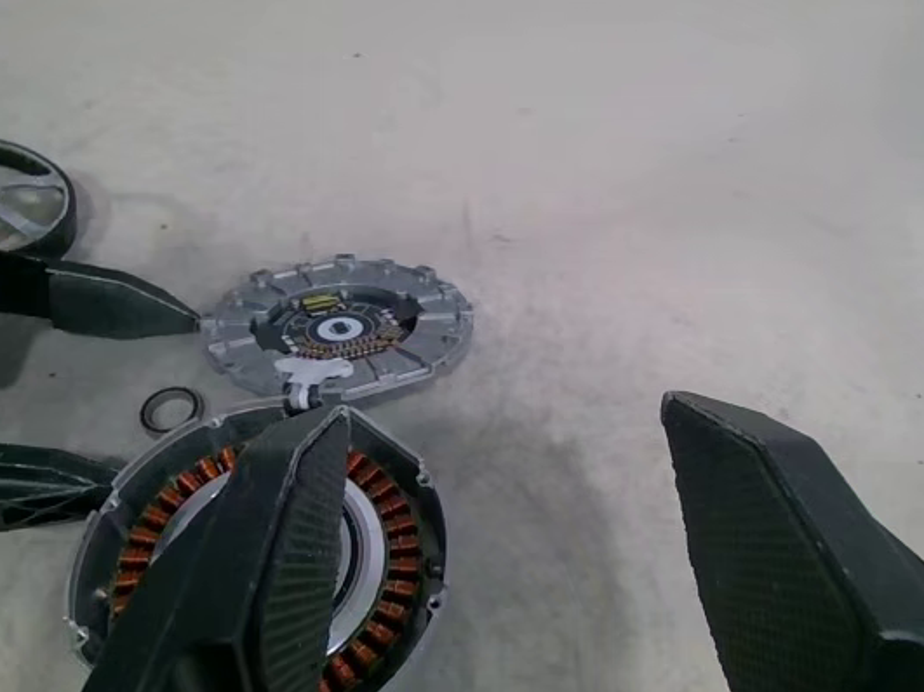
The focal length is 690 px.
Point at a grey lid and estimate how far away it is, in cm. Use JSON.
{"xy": [381, 315], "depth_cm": 25.0}
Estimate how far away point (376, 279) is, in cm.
26.5
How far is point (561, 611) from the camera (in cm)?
18.8
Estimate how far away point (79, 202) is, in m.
0.306
